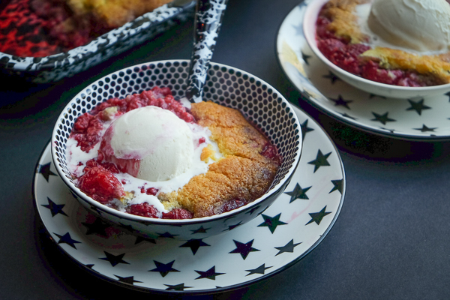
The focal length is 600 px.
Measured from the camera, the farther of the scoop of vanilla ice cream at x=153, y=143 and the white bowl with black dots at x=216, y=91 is the white bowl with black dots.
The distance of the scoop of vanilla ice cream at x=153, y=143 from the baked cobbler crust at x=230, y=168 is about 4.5 cm.
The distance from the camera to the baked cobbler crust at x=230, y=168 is 33.2 cm.
